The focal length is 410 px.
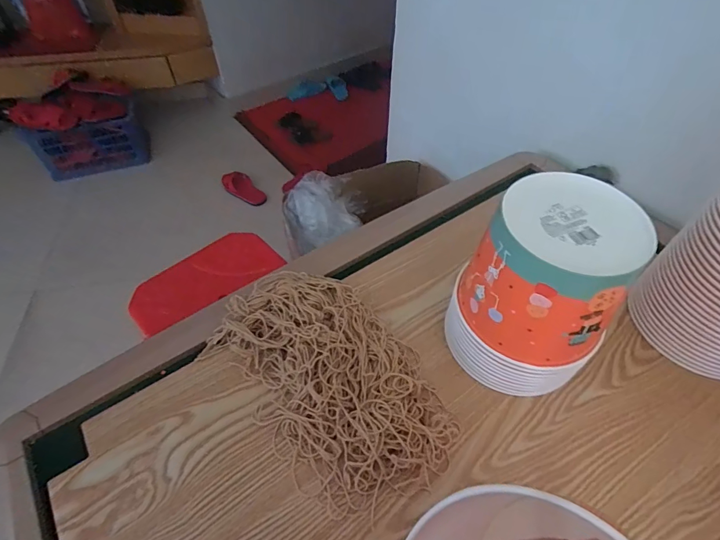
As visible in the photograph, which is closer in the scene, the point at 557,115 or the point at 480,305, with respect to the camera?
the point at 480,305

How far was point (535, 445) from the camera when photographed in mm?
442

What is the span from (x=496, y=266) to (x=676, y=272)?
278 millimetres

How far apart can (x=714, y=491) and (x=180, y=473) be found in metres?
0.541

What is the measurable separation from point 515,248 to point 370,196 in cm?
79.0

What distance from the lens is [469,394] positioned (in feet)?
1.546

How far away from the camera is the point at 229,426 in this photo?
454 mm

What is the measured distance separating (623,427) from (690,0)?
2.344 ft

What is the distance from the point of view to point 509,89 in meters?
0.909

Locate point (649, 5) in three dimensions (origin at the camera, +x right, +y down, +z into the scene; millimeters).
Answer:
(501, -458, 710)

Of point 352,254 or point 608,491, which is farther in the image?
point 352,254

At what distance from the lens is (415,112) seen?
104.7 centimetres

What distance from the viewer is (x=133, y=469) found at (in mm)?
429

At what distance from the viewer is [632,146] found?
2.673 feet

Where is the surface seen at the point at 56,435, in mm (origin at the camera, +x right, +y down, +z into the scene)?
(-349, 191, 473)

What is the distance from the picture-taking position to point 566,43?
796 mm

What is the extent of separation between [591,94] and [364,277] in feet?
2.068

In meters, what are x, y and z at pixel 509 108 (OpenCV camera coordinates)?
(0.337, -0.365, 0.924)

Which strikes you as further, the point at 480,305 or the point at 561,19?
the point at 561,19

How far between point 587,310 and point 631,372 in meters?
0.200

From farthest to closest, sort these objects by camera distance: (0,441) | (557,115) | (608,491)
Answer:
(557,115) → (0,441) → (608,491)

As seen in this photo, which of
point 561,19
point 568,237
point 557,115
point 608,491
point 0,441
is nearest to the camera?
point 568,237

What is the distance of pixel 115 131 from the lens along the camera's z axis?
6.255ft
